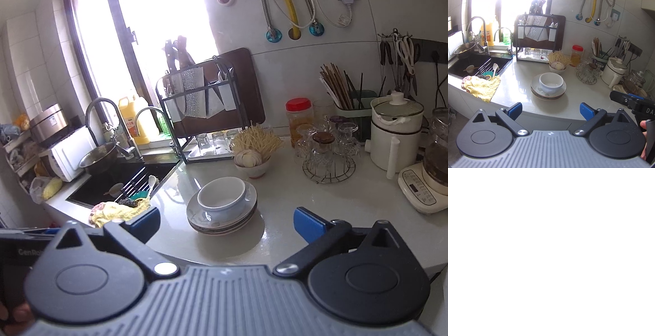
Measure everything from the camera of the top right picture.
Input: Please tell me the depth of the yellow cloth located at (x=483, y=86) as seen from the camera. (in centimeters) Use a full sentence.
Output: The depth of the yellow cloth located at (x=483, y=86) is 47.7 cm.
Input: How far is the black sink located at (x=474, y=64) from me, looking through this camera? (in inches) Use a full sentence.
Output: From the viewpoint of this photo, the black sink located at (x=474, y=64) is 33.4 in away.
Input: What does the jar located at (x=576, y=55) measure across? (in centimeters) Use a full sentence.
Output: The jar located at (x=576, y=55) measures 9.5 cm across.
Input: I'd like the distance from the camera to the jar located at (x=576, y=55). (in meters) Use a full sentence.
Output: The jar located at (x=576, y=55) sits 0.756 m from the camera.
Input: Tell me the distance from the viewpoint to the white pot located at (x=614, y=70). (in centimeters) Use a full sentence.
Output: The estimated depth of the white pot located at (x=614, y=70) from the camera is 59.1 cm.
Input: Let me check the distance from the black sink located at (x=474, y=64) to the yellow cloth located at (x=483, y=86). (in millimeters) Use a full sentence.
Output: As the crow flies, the black sink located at (x=474, y=64) to the yellow cloth located at (x=483, y=86) is 652 mm.
